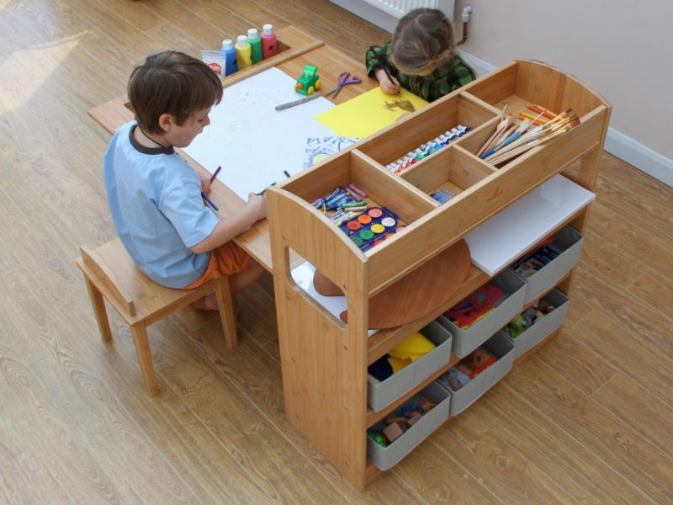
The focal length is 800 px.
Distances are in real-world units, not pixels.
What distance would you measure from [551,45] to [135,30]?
2100 mm

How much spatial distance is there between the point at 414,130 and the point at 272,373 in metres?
0.95

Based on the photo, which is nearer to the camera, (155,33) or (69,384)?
(69,384)

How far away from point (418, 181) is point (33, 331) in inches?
57.9

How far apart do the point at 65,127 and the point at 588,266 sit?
7.41 feet

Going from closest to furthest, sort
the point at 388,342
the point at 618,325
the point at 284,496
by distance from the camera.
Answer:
the point at 388,342, the point at 284,496, the point at 618,325

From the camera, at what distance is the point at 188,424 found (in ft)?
7.93

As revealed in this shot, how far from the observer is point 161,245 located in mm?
2207

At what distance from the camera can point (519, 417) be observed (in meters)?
2.44

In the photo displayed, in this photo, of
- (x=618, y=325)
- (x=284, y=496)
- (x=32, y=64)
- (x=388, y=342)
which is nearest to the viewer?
(x=388, y=342)

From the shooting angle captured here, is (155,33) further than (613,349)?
Yes

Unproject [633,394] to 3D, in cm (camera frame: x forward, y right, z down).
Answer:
(249, 93, 44)

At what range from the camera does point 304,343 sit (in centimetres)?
203

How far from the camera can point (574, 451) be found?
2346mm

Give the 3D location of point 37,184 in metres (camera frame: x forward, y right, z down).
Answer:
(3.20, -1.20, -0.27)

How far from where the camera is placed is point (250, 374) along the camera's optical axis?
256cm

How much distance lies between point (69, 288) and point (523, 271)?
1555 millimetres

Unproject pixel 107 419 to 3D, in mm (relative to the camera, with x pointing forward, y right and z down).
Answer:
(2426, -696, 507)

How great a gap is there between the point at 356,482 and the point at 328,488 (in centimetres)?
9

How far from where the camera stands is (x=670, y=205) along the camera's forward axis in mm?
3107

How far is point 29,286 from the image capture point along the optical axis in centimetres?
280

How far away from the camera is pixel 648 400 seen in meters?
2.48

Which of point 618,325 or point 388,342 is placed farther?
point 618,325
